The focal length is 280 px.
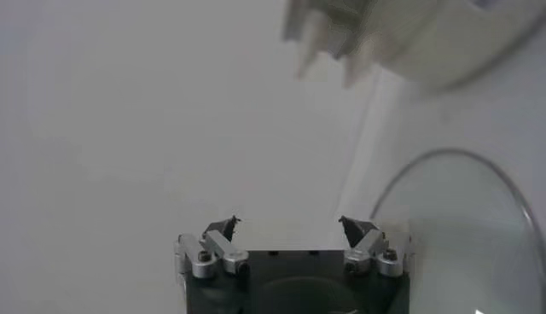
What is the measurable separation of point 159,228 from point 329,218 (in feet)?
1.213

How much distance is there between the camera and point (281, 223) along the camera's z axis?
0.636 metres

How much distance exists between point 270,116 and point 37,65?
469 millimetres

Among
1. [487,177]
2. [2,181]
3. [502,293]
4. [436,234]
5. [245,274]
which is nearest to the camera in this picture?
[245,274]

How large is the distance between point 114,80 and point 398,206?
57.5cm

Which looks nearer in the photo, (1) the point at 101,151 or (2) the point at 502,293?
(2) the point at 502,293

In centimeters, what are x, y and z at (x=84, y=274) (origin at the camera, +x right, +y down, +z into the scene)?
(-41.5, 25.2, 60.5)

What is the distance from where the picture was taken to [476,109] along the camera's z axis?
10.26 inches

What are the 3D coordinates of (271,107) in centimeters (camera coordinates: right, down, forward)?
(-0.6, -11.1, 61.2)

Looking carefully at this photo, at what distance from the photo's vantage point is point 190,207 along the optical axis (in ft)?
2.015

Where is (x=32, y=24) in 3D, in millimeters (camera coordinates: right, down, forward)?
(-466, -258, 537)

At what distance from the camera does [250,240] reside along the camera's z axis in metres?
0.632

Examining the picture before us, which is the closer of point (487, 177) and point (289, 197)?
point (487, 177)

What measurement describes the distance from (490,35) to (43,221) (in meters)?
0.797

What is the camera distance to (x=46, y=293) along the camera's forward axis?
60.1 cm

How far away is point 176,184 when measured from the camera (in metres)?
0.606

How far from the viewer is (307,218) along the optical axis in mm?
647

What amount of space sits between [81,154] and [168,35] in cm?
30.6

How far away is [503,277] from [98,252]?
0.689 metres

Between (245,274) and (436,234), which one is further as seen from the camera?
(436,234)

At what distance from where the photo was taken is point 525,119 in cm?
21.5

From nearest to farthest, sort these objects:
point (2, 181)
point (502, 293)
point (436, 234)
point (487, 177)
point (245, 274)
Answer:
point (245, 274)
point (502, 293)
point (487, 177)
point (436, 234)
point (2, 181)

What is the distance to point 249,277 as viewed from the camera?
0.151 m
